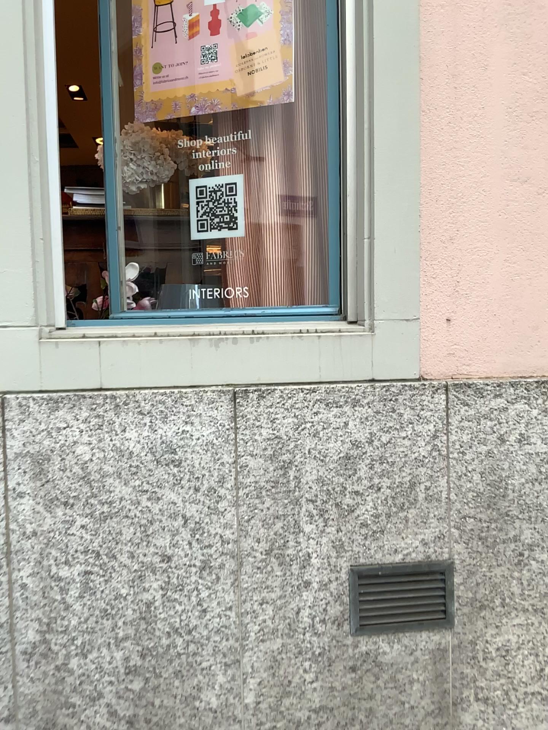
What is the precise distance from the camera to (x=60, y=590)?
1682 millimetres

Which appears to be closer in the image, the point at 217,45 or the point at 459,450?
the point at 459,450

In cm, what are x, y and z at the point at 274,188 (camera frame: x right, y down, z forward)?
(0, -61, 220)

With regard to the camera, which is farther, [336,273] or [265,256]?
[265,256]

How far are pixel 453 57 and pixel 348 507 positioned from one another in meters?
1.33

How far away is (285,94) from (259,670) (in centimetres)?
181

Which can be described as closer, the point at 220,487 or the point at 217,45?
the point at 220,487

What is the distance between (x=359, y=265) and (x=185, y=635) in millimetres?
1176

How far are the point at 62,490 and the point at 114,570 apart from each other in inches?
10.4

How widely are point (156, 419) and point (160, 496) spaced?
8.5 inches

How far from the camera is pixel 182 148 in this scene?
2219 millimetres

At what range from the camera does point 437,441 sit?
1.78m

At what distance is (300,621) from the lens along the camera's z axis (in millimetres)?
1753

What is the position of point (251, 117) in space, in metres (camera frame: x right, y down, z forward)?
(-0.08, -0.89, 2.26)

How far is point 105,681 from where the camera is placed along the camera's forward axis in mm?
1702

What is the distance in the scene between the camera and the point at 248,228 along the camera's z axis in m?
2.22

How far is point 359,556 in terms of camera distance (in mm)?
1771

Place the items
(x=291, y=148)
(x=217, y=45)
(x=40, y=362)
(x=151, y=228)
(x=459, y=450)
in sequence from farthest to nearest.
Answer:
(x=151, y=228) > (x=291, y=148) > (x=217, y=45) > (x=459, y=450) > (x=40, y=362)

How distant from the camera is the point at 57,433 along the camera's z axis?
1.67 m

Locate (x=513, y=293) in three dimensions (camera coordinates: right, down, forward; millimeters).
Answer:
(718, -189, 1814)

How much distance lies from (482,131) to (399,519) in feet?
3.80

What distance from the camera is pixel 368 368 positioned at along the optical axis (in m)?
1.77

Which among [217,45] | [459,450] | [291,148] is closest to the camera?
[459,450]
